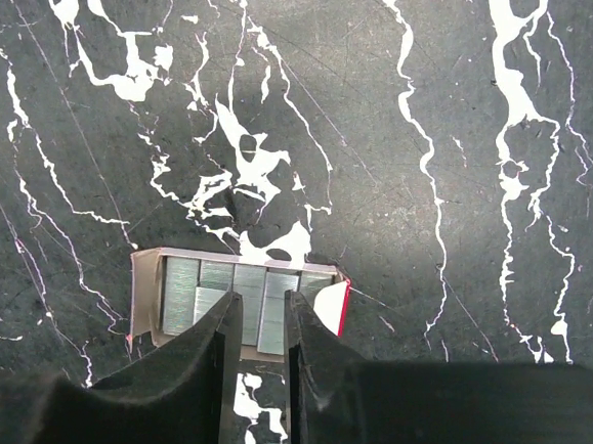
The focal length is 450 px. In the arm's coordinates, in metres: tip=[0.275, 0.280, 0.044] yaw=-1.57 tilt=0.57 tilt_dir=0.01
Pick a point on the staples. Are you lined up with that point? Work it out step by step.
Staples: pixel (182, 291)
Where the gripper would land: (262, 280)
Offset right in the image ≈ -0.031 m
Offset up in the image ≈ -0.005 m
Image right, in the arm's axes = (cos(yaw), sin(yaw)) = (cos(-1.57), sin(-1.57)) = (0.001, -1.000)
Image up, in the arm's axes = (-sin(yaw), cos(yaw)) = (1.000, 0.001)
Move = offset right × image right + offset up × image up = -0.031 × (0.001, -1.000) + (-0.005) × (1.000, 0.001) = (-0.005, 0.031) m
Goal = tip + move = (0.275, 0.280) + (-0.005, 0.031) = (0.270, 0.311) m
Length of the move = √((-0.005)² + 0.031²) = 0.031 m
Lined up (within 0.02 m)? 0.031 ≥ 0.02, so no
